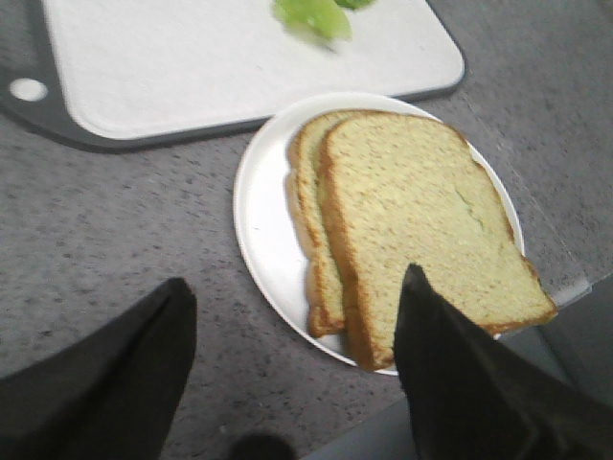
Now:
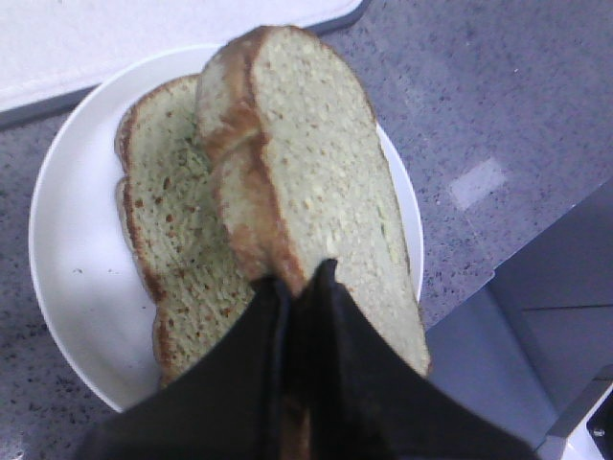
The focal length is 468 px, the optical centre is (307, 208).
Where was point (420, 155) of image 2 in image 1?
[514, 187]
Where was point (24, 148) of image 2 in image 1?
[228, 149]
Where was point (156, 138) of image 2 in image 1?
[318, 142]
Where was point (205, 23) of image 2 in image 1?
[345, 84]
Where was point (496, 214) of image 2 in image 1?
[588, 242]
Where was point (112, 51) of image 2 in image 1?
[286, 96]
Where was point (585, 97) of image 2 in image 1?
out of view
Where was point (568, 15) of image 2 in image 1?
out of view
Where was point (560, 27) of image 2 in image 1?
out of view
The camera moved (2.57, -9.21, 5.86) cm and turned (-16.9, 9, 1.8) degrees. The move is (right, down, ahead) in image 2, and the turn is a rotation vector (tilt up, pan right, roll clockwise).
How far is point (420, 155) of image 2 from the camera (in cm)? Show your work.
In image 1: (514, 187)
Lens distortion: small
With the camera's turn undone = (514, 187) rotated by (16.9, -9, -1.8) degrees = (437, 42)
Disparity in y = 42 − 155 = -113 px
Pixels from centre = 42 − 208 = -166 px
Depth = (focal length × move down − pixels from centre × move ahead) / disparity = (468 × (-9.21) − (-166) × 5.86) / (-113) = (-4310.28 − (-972.76)) / (-113) = -3337.52 / (-113) = 29.5 cm
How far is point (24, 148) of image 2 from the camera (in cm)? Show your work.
In image 1: (228, 149)
Lens distortion: small
With the camera's turn undone = (228, 149) rotated by (16.9, -9, -1.8) degrees = (134, -3)
Disparity in y = -3 − 148 = -151 px
Pixels from centre = -3 − 208 = -211 px
Depth = (focal length × move down − pixels from centre × move ahead) / disparity = (468 × (-9.21) − (-211) × 5.86) / (-151) = (-4310.28 − (-1236.46)) / (-151) = -3073.82 / (-151) = 20.4 cm
